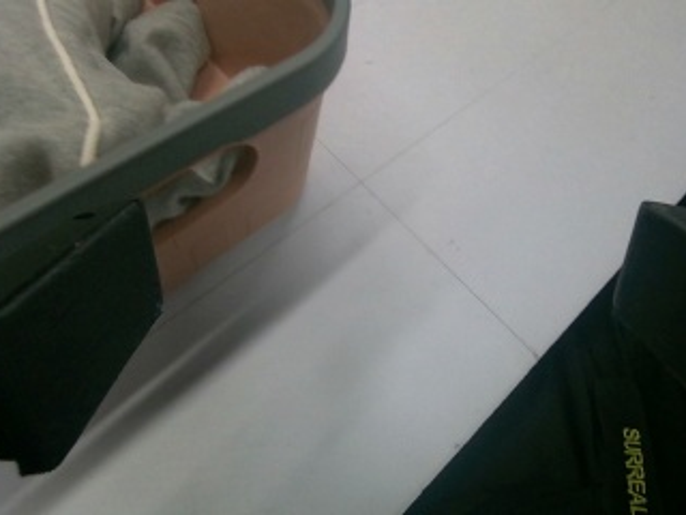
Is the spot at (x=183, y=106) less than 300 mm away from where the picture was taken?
Yes
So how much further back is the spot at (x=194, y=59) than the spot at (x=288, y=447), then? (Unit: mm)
Around 45 mm
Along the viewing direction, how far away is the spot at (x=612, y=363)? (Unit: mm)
Around 285 mm
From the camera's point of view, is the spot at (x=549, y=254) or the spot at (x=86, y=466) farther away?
The spot at (x=549, y=254)
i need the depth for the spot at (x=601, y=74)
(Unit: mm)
Around 259 mm
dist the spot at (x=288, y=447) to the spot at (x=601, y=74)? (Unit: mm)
Around 258 mm
